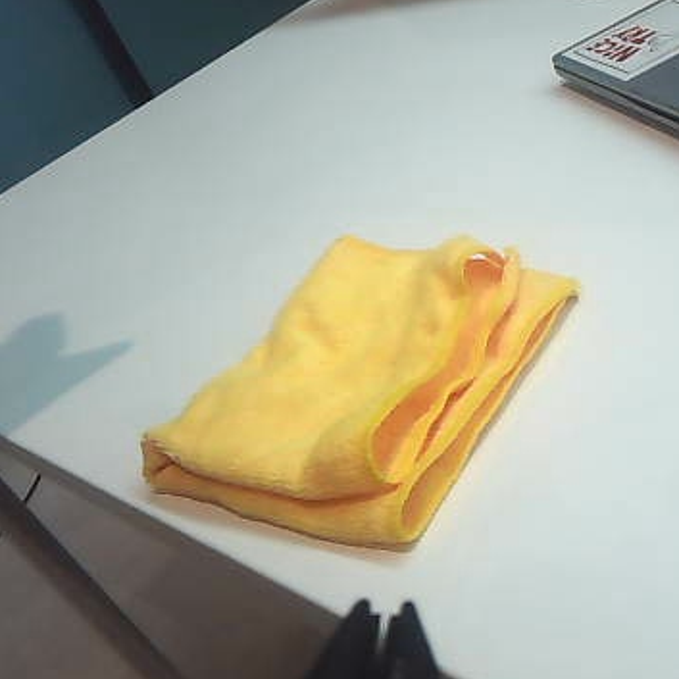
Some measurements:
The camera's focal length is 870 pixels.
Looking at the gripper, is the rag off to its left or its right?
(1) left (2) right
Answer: (1) left
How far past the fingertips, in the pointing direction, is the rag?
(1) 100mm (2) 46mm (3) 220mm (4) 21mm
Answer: (3) 220mm
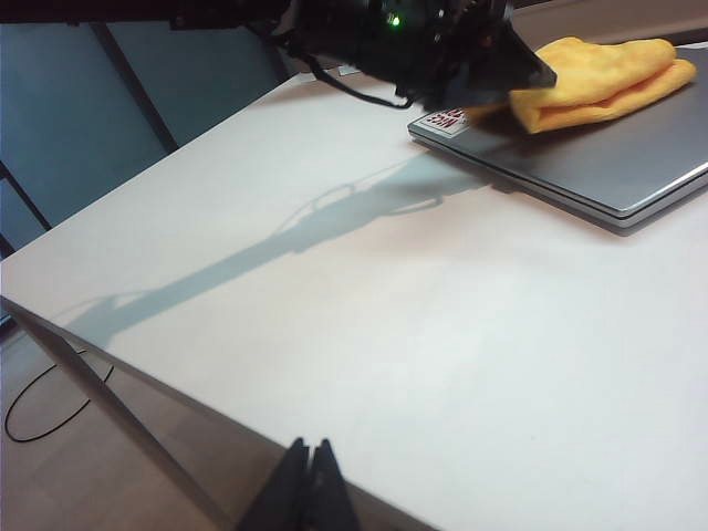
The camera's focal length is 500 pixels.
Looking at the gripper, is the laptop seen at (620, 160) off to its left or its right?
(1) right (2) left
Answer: (1) right
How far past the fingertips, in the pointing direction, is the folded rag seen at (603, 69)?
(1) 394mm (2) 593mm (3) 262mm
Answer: (1) 394mm
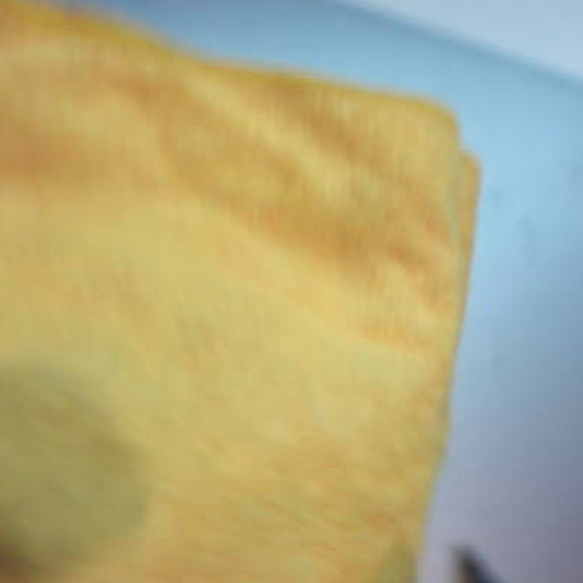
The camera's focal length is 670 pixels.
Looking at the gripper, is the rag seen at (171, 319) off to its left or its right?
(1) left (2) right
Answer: (1) left
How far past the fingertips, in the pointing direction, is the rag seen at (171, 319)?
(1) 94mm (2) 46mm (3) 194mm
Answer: (2) 46mm
